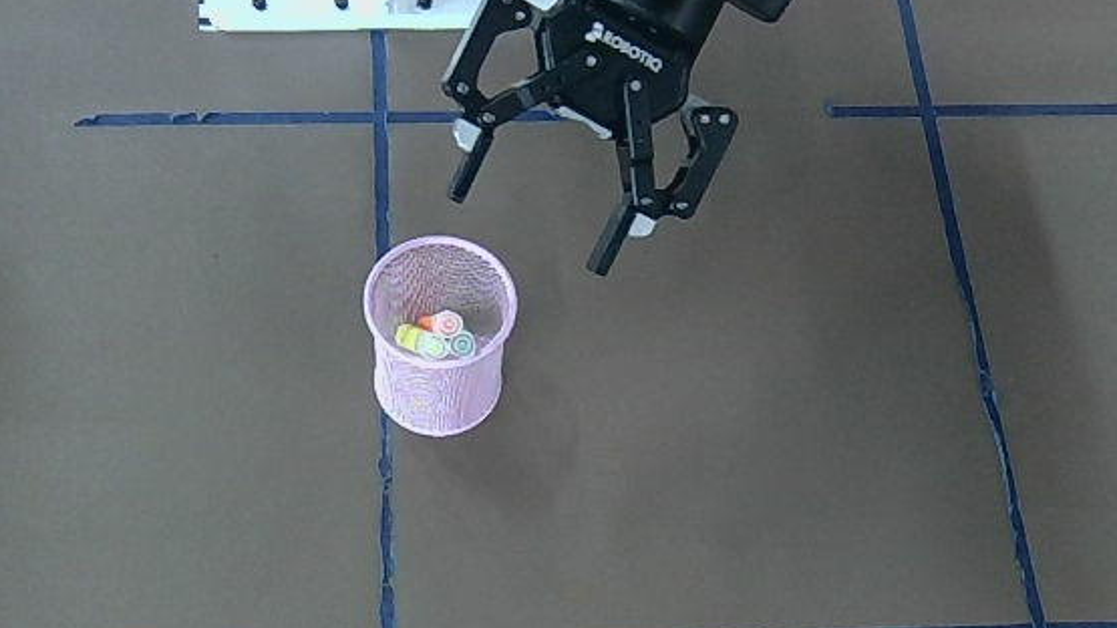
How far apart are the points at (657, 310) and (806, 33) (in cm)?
27.8
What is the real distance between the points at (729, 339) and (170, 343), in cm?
37.2
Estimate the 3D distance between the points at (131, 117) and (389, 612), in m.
0.411
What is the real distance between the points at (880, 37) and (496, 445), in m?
0.455
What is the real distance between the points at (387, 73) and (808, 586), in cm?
47.7
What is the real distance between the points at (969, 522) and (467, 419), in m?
0.326
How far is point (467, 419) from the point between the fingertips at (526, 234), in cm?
19.6
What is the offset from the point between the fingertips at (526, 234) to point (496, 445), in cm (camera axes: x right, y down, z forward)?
-1.4, 10.4, 17.5
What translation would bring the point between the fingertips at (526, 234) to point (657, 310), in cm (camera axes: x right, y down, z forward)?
9.5, 1.2, 21.9
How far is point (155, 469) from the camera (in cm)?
87.8
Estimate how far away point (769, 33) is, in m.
1.050
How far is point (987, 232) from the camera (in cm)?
97.5
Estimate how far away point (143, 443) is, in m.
0.883
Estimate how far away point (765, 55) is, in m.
1.037
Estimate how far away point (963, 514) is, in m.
0.886
